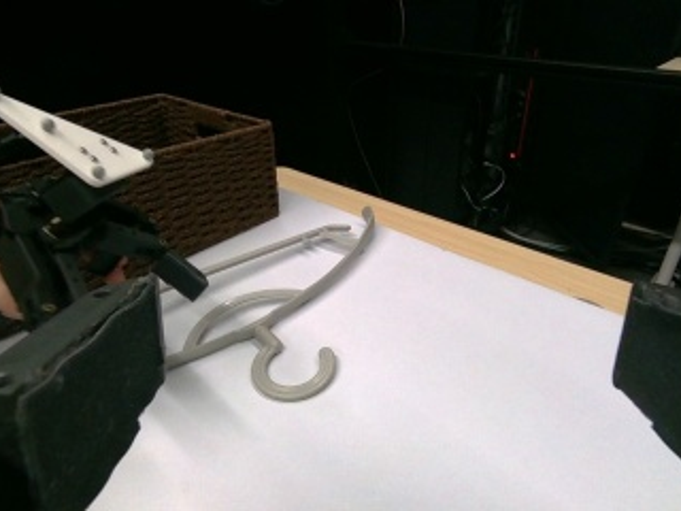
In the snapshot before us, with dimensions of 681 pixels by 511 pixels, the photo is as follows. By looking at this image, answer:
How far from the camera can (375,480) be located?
283 mm

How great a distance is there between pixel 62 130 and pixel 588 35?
5.118 ft

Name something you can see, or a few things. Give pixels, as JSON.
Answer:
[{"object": "hanger", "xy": [264, 371]}]

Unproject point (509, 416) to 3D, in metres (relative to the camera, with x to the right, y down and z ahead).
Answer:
(0.118, 0.112, 0.321)

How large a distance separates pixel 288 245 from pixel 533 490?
0.34 meters

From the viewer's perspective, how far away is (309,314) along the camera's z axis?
42.6 centimetres

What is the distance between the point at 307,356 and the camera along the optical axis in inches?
14.90

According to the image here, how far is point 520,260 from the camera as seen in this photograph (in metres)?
0.53

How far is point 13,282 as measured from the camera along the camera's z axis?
0.27 m

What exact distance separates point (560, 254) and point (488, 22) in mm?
843

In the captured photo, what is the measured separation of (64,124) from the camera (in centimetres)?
28.0

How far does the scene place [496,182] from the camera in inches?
69.78

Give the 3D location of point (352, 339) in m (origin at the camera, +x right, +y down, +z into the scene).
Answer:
(0.010, 0.071, 0.393)

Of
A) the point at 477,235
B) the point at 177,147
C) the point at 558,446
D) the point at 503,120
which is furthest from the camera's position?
the point at 503,120

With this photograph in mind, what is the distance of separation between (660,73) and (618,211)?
65.0 centimetres

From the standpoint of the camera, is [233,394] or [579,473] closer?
[579,473]

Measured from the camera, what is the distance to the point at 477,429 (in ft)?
1.02

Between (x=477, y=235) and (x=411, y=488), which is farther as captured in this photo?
(x=477, y=235)
